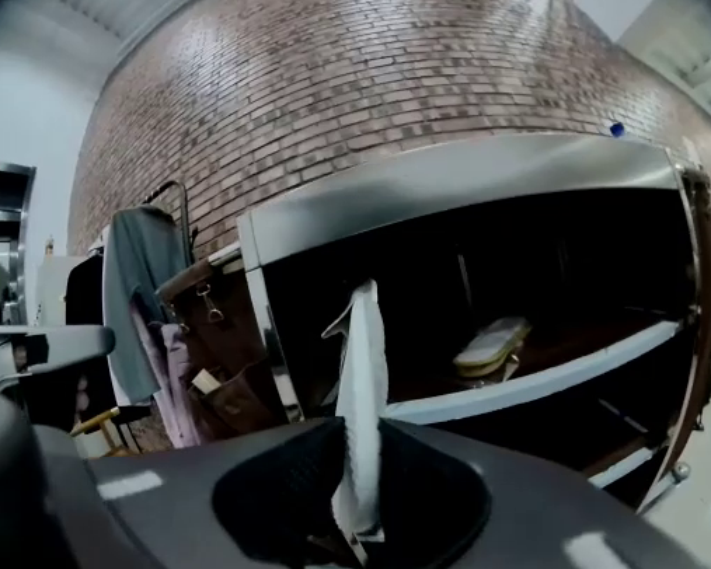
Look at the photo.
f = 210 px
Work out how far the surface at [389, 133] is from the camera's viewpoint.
Somewhere near 684 millimetres.
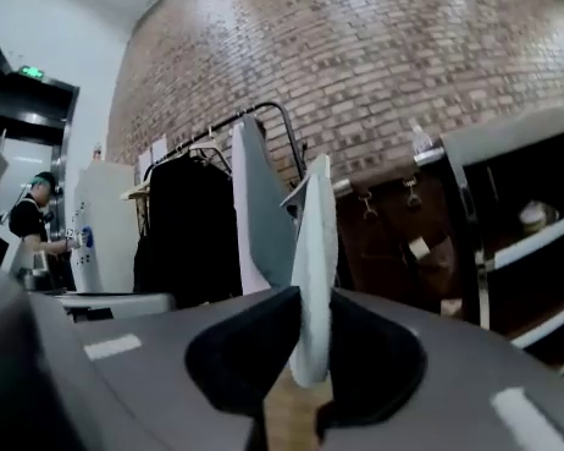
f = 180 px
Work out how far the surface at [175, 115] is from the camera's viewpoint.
Somewhere near 1226 millimetres.
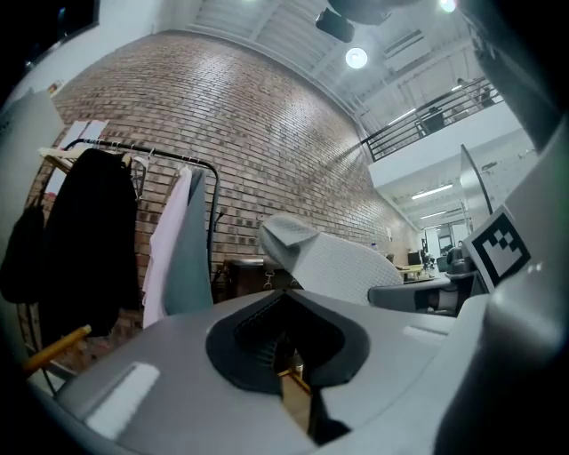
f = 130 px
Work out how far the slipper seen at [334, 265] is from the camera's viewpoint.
Somewhere near 203 millimetres.
